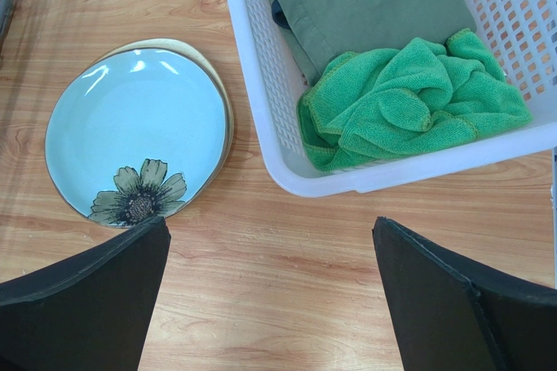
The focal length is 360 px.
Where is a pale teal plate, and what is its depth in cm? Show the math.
Position in the image: (134, 128)
Edge pixels: (69, 204), (210, 63)
Span in pixels = sqrt((210 - 69)^2 + (204 - 63)^2) = 199 px
Physical span ≈ 20.6 cm
Depth = focal length * physical span / span in pixels = 360 * 20.6 / 199 = 37.3 cm
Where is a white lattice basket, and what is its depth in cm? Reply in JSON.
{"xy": [388, 173], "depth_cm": 25.5}
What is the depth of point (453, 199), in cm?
34.6
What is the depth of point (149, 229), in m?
0.129
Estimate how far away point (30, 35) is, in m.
0.457
